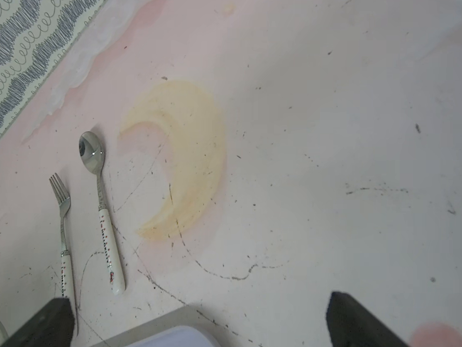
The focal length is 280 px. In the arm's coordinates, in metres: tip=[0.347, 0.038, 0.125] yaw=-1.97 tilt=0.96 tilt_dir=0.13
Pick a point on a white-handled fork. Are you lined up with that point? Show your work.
White-handled fork: at (60, 192)
Where the gripper would land if it went straight down: (299, 283)
Error right in the image ≈ -0.303 m
Error up in the image ≈ 0.086 m
Image right, in the arm's axes = (cos(yaw), sin(yaw)) = (cos(-1.97), sin(-1.97)) = (-0.389, -0.921)
Image up, in the arm's axes = (-sin(yaw), cos(yaw)) = (0.921, -0.389)
Move = error right * image right + error up * image up = -0.303 * (-0.389, -0.921) + 0.086 * (0.921, -0.389) = (0.197, 0.246) m
New position = tip + move = (0.347, 0.038) + (0.197, 0.246) = (0.544, 0.284) m
Distance to move = sqrt(0.197^2 + 0.246^2) = 0.315 m
Lined up (within 0.02 m)? 0.315 >= 0.02, so no
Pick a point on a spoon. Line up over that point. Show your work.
Spoon: at (91, 148)
Where the gripper would land if it went straight down: (299, 283)
Error right in the image ≈ -0.224 m
Error up in the image ≈ 0.124 m
Image right, in the arm's axes = (cos(yaw), sin(yaw)) = (cos(-1.97), sin(-1.97)) = (-0.389, -0.921)
Image up, in the arm's axes = (-sin(yaw), cos(yaw)) = (0.921, -0.389)
Move = error right * image right + error up * image up = -0.224 * (-0.389, -0.921) + 0.124 * (0.921, -0.389) = (0.201, 0.158) m
New position = tip + move = (0.347, 0.038) + (0.201, 0.158) = (0.548, 0.196) m
Distance to move = sqrt(0.201^2 + 0.158^2) = 0.256 m
Lined up before moving (within 0.02 m)? 0.256 >= 0.02, so no
